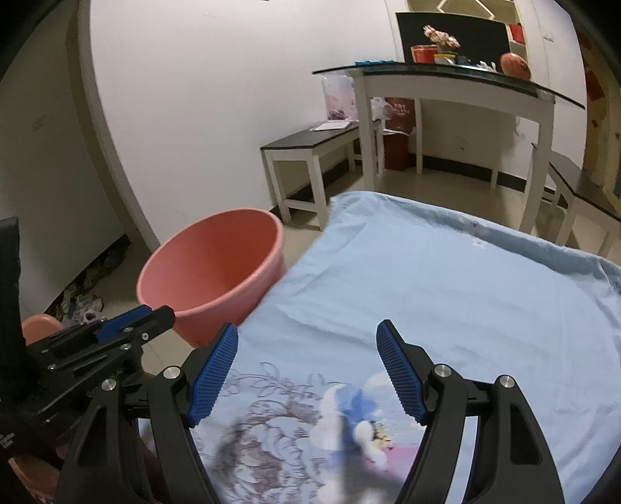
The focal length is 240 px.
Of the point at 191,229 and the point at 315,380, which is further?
the point at 191,229

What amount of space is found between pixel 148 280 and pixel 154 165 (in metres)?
0.63

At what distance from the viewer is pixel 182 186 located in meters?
0.80

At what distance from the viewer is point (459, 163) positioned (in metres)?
1.46

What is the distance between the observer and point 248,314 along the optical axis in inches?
10.02

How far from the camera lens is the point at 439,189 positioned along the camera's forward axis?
1.37 meters

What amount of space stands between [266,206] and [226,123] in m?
0.49

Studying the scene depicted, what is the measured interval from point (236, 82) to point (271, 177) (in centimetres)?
53.5

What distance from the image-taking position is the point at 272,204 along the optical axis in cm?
126.0

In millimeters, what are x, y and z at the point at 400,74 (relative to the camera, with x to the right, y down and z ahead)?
(265, -552, 497)

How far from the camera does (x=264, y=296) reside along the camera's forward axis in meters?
0.26

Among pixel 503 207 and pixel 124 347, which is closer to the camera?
pixel 124 347

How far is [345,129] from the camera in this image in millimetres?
1104

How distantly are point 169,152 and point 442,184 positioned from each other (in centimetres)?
162.2

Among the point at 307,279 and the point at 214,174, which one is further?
the point at 214,174

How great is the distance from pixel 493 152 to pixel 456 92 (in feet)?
4.20

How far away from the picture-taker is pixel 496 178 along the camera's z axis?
4.110ft

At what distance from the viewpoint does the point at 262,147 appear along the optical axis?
1072 mm

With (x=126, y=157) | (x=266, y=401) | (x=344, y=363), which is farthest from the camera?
(x=126, y=157)

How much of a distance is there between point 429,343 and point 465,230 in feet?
0.62

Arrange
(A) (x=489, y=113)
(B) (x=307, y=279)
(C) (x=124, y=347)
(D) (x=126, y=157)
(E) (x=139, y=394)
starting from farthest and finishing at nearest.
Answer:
(A) (x=489, y=113) > (D) (x=126, y=157) > (B) (x=307, y=279) > (C) (x=124, y=347) > (E) (x=139, y=394)

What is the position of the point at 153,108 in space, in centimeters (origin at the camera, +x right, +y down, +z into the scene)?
(-55.4, -55.2, 58.0)

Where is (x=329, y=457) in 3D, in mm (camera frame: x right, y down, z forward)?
(15, 139, 129)
